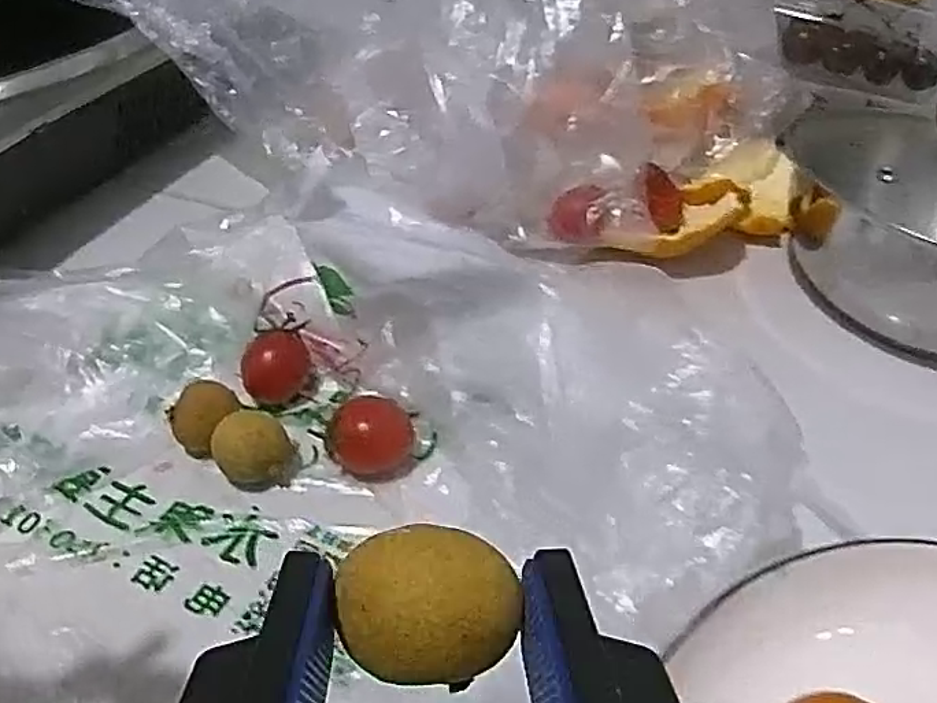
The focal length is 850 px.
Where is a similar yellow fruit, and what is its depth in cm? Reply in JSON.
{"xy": [429, 600], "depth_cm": 10.8}
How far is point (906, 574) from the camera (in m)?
0.21
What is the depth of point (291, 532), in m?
0.27
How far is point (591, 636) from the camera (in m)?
0.10
